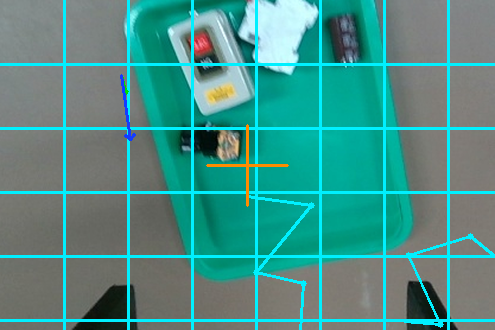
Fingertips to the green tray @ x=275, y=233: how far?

Distance is 39.8 centimetres.

